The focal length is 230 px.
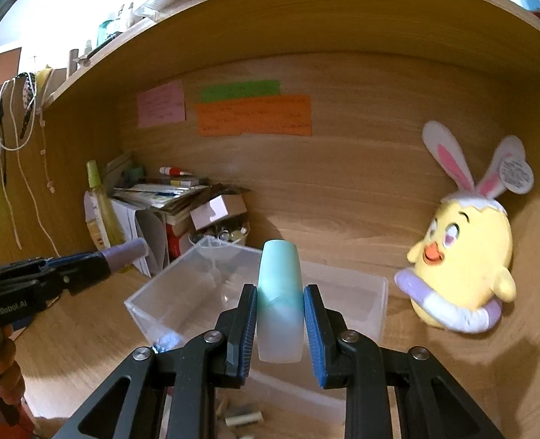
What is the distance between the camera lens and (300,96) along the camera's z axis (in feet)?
1.05

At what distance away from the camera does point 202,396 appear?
0.05m

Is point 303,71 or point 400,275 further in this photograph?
point 303,71

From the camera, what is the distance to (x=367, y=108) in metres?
0.29

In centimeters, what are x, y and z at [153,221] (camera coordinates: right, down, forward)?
(-19.4, 0.0, 35.5)

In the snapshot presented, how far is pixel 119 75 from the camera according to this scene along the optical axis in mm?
289

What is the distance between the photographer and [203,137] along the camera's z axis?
0.41 m

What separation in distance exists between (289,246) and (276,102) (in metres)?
0.28

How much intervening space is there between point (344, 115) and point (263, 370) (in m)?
0.35

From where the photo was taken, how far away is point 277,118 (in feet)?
1.14

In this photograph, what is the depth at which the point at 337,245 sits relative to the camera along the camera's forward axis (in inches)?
15.66

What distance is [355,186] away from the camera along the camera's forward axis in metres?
0.35

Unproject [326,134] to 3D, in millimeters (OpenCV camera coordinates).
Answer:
(85, -129, 331)

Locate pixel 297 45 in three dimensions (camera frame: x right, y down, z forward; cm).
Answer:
(3.4, -23.5, 25.0)

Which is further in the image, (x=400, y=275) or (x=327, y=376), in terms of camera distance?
(x=400, y=275)

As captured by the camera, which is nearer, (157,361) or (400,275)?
(157,361)

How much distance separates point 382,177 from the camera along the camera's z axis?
323 millimetres

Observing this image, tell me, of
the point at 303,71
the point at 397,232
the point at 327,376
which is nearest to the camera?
the point at 327,376

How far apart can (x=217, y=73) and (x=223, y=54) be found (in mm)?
64

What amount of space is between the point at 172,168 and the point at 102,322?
32.5 cm

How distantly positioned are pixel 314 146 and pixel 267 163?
0.277 feet

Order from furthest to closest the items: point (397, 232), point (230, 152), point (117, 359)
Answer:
1. point (230, 152)
2. point (397, 232)
3. point (117, 359)

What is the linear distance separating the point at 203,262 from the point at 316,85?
313mm
